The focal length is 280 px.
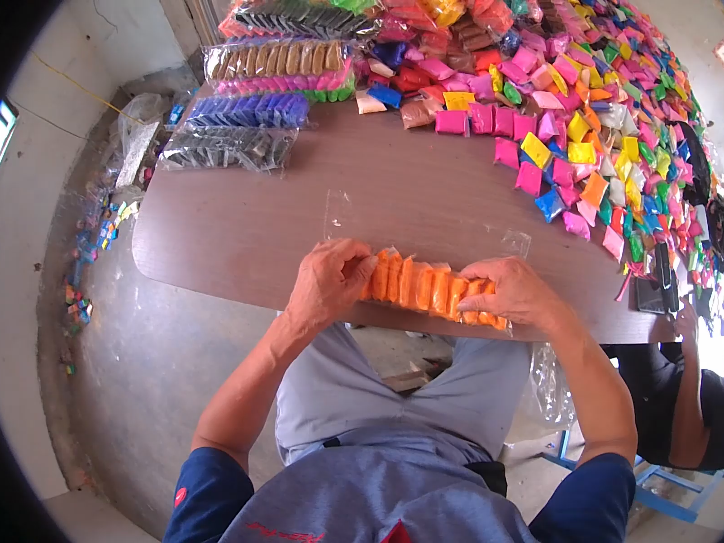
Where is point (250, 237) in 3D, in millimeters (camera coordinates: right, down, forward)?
(-174, -51, 406)

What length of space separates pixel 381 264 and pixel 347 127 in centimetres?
27.1

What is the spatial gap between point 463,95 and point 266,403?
1.899ft

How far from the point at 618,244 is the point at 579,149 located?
21.2 cm

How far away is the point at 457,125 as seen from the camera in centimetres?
42.0

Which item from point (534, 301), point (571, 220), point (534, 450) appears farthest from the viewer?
point (534, 450)

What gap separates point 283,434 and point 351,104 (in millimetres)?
636

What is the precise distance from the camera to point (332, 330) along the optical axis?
1.783 feet

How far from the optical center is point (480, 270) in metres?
0.321

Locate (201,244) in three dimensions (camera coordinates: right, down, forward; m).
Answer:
(-0.271, -0.043, 0.409)

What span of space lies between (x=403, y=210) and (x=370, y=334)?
0.711m

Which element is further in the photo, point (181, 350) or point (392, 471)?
point (181, 350)

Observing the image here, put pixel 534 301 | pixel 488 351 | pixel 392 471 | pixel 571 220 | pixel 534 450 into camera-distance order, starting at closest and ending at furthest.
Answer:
1. pixel 534 301
2. pixel 392 471
3. pixel 571 220
4. pixel 488 351
5. pixel 534 450

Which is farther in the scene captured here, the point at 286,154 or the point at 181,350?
the point at 181,350

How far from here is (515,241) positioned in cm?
35.6

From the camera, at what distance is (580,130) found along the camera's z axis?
369 millimetres

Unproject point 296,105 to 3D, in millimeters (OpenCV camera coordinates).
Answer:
(-121, -284, 411)

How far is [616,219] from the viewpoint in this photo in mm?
386

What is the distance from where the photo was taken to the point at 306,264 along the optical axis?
12.33 inches

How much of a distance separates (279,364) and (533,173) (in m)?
0.492

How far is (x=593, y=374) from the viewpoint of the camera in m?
0.219

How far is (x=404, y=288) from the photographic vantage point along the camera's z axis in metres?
0.345

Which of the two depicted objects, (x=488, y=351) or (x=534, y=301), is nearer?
(x=534, y=301)
